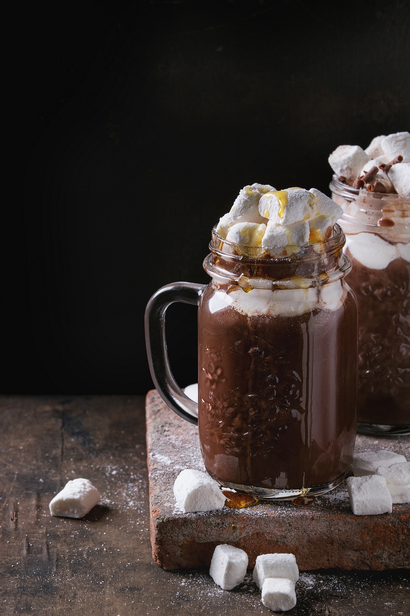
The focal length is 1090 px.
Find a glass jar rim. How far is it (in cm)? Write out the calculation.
Pixel: (301, 254)
Edge pixels: (213, 252), (343, 246)
Size in the image = sqrt((343 - 213)**2 + (252 - 246)**2) = 130 px
Actual size ~ 6.4 cm
Distance = focal length * actual size / size in the image = 1090 * 6.4 / 130 = 53.7 cm
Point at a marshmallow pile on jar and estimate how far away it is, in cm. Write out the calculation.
Pixel: (279, 219)
Edge pixels: (217, 224), (341, 213)
Size in the image = sqrt((341 - 217)**2 + (224 - 213)**2) = 124 px
Actual size ~ 6.1 cm
Distance = focal length * actual size / size in the image = 1090 * 6.1 / 124 = 53.6 cm
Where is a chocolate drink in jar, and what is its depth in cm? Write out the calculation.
Pixel: (272, 347)
Edge pixels: (270, 497), (272, 187)
Size in the image = sqrt((272 - 270)**2 + (497 - 187)**2) = 310 px
Actual size ~ 15.5 cm
Distance = focal length * actual size / size in the image = 1090 * 15.5 / 310 = 54.5 cm
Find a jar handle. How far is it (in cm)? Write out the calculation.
Pixel: (160, 345)
Edge pixels: (166, 284), (177, 414)
Size in the image = sqrt((177 - 166)**2 + (414 - 284)**2) = 130 px
Actual size ~ 7.1 cm
Distance = focal length * actual size / size in the image = 1090 * 7.1 / 130 = 59.5 cm
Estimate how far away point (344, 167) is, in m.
0.609
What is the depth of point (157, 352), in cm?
60.4
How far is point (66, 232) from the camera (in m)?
0.737
